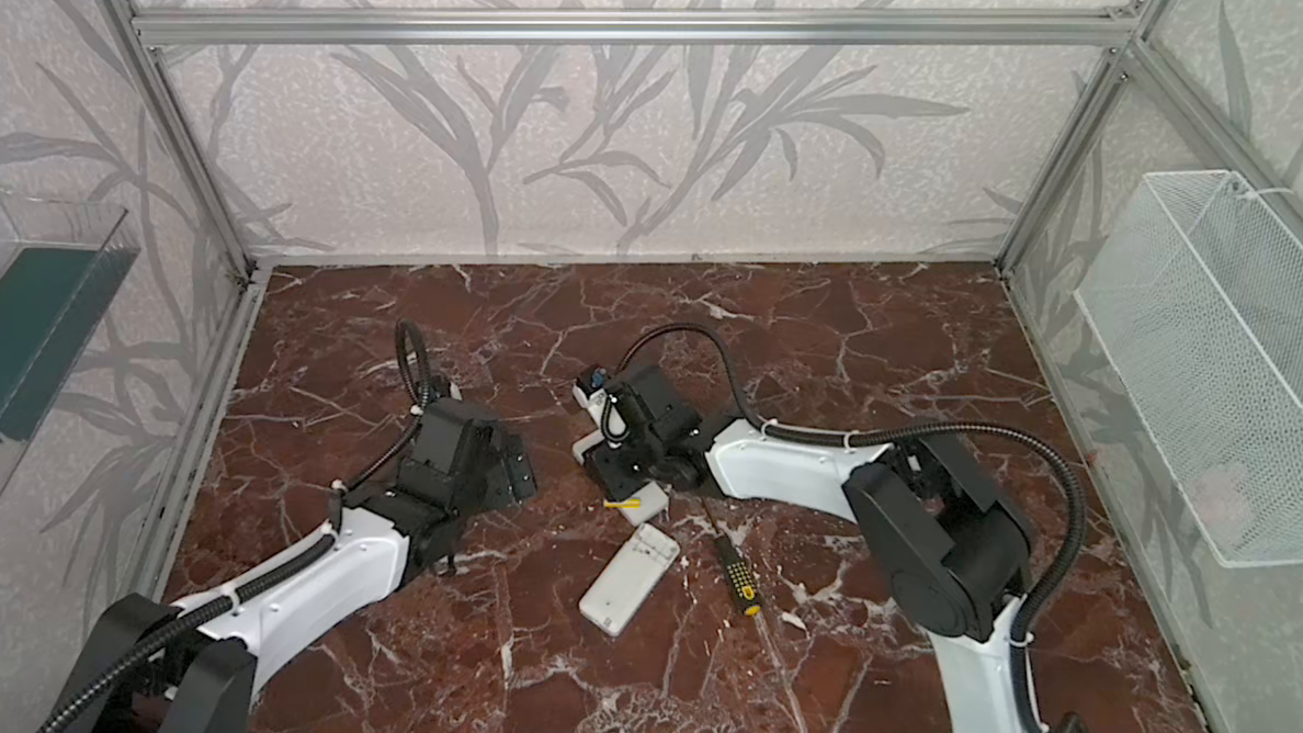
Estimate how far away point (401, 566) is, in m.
0.624
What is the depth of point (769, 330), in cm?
116.8
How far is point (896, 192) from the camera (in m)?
1.210
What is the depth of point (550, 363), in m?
1.132
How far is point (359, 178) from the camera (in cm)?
117.4
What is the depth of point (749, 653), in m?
0.874
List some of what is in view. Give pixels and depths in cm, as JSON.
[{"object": "black yellow screwdriver", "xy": [745, 584], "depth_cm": 89.6}]
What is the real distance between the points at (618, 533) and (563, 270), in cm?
44.6
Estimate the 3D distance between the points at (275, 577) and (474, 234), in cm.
80.3
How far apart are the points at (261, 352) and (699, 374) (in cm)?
61.8
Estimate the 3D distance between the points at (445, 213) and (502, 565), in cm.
55.3
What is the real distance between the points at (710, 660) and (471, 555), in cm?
29.4
